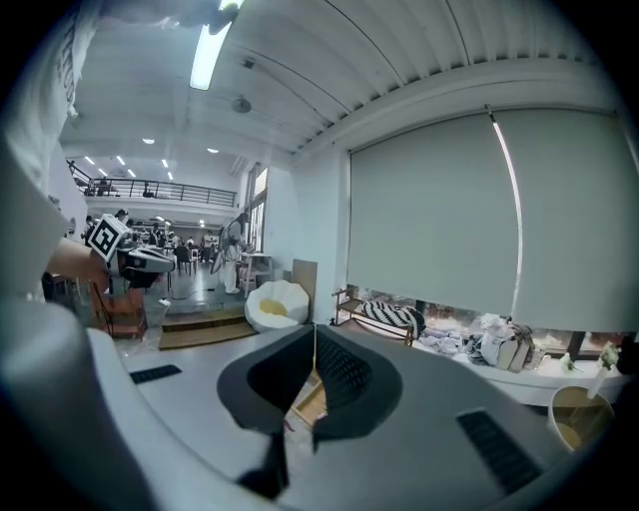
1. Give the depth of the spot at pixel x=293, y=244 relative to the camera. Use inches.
The camera is separated from the spot at pixel x=293, y=244 by 101 inches.
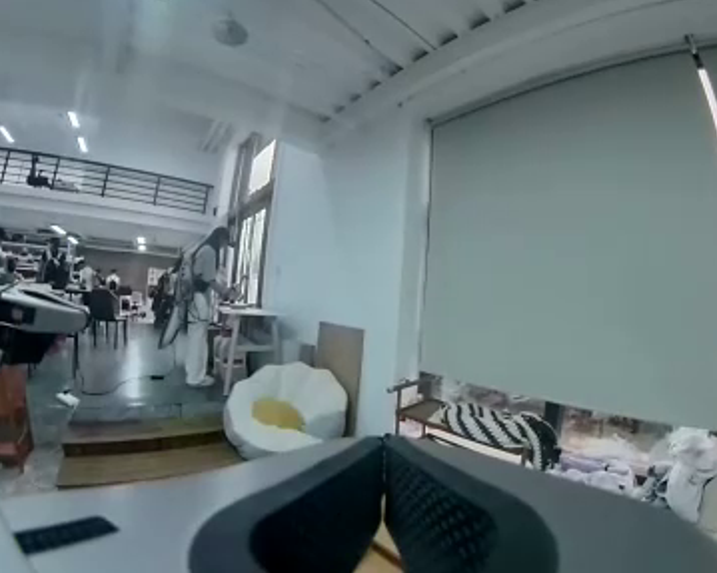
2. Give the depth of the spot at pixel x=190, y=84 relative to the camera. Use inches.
The camera is separated from the spot at pixel x=190, y=84 by 79 inches.
